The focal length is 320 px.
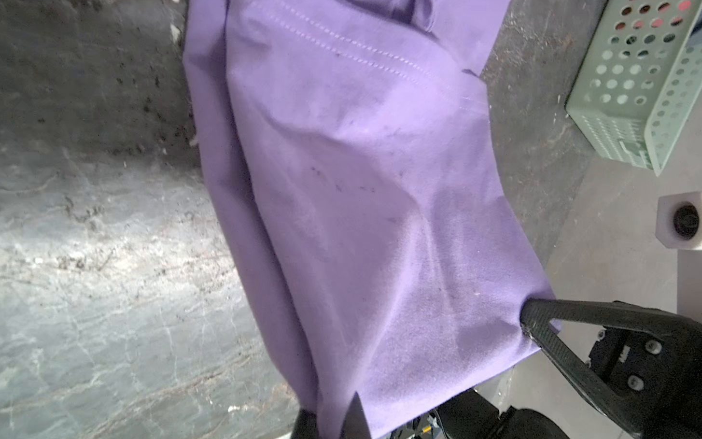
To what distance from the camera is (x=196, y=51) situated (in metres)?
0.130

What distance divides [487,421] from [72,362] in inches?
16.04

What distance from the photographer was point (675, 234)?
0.211 m

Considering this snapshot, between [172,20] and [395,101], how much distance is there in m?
0.109

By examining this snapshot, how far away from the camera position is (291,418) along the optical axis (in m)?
0.249

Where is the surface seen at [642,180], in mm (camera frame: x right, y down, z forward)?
(482, -59, 570)

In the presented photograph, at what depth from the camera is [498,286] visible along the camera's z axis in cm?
19.6

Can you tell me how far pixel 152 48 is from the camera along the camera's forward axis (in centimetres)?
12.4

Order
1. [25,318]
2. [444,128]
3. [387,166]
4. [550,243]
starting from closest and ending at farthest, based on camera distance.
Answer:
[25,318]
[387,166]
[444,128]
[550,243]

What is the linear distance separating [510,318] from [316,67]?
0.553 ft

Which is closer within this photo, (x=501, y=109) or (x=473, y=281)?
(x=473, y=281)

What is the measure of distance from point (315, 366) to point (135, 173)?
0.110m

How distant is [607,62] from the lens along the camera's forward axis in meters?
0.388

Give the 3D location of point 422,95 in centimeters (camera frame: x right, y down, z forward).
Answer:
(4.2, -6.9, 19.9)

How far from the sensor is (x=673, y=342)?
0.181m

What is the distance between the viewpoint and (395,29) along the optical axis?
16.4cm

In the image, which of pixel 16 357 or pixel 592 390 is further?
pixel 592 390

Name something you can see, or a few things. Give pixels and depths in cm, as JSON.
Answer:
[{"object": "hem", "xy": [452, 390], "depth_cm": 15.2}, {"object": "mint-green lattice basket", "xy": [630, 85], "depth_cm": 37.2}]
